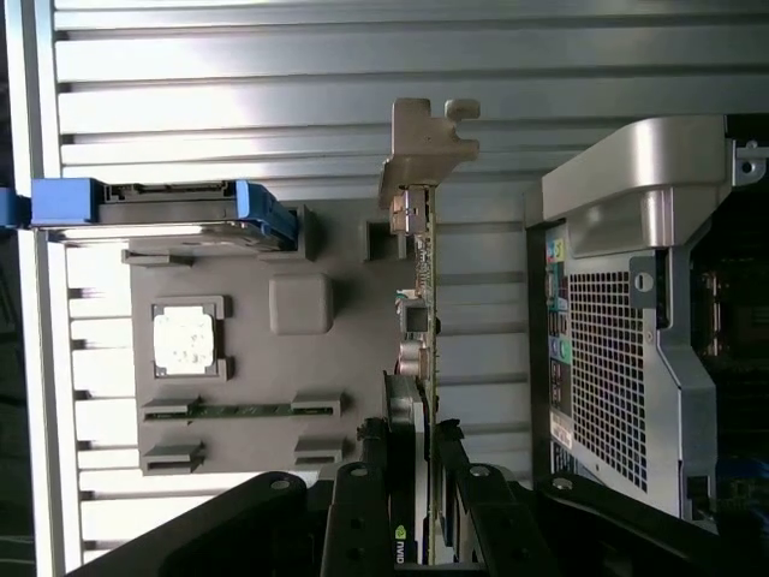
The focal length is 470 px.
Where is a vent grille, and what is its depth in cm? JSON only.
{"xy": [607, 329], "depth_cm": 26.6}
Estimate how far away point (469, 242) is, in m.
0.370
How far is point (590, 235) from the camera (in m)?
0.285
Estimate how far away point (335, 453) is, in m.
0.343
